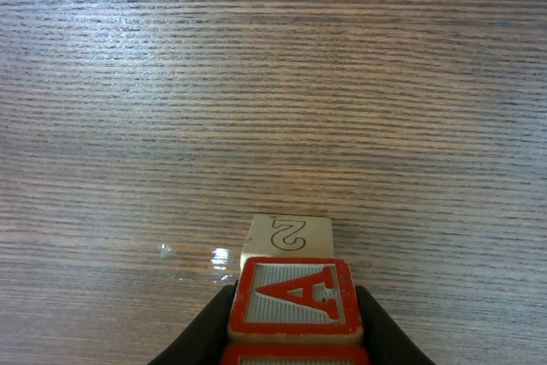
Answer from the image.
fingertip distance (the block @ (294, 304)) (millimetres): 19
